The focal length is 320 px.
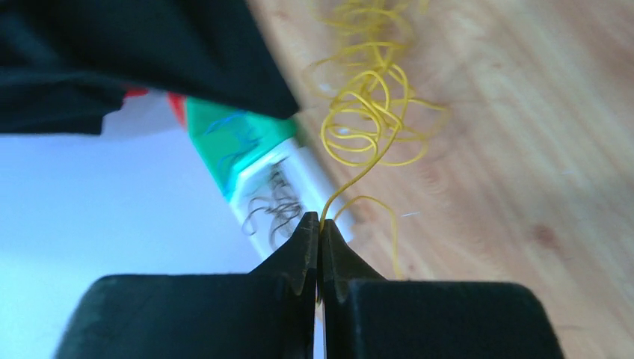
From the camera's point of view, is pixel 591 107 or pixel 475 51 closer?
pixel 591 107

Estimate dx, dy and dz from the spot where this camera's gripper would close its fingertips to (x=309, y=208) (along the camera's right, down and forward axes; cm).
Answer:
(-1.3, 0.7, 17.8)

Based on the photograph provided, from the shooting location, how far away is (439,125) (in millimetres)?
203

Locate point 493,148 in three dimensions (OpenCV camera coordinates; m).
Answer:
(0.096, -0.019, 0.181)

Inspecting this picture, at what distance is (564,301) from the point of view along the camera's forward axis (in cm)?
19.0

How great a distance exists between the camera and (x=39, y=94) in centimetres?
52.4

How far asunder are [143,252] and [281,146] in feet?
1.553

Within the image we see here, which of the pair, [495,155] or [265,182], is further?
[265,182]

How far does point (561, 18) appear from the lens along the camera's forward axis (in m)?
0.129

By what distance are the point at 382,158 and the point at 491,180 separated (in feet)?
0.298

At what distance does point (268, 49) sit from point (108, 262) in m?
0.658

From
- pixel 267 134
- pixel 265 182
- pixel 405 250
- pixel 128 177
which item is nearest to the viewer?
pixel 405 250

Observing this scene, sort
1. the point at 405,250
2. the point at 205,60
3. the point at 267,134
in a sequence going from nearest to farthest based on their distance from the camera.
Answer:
the point at 205,60 < the point at 405,250 < the point at 267,134

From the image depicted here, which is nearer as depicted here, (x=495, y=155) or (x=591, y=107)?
(x=591, y=107)

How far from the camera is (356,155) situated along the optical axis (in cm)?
29.2

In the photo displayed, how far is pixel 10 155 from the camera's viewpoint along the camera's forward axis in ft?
2.018

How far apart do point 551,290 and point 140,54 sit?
244 mm

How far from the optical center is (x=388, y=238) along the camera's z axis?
0.317m

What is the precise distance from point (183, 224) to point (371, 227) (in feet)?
1.591

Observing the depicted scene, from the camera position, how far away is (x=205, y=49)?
114 millimetres

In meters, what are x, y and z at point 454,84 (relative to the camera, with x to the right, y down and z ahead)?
(0.074, -0.055, 0.181)

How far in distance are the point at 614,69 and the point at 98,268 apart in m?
0.750

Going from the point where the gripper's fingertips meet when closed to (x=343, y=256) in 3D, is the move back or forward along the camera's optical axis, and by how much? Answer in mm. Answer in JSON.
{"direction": "back", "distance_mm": 53}

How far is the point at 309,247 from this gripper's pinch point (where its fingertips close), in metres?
0.047

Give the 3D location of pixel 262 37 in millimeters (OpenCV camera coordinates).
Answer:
(-22, -54, 120)

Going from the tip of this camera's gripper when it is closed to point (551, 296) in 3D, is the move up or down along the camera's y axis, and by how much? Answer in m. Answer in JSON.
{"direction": "down", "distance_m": 0.051}

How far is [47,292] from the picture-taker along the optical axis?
56.9 centimetres
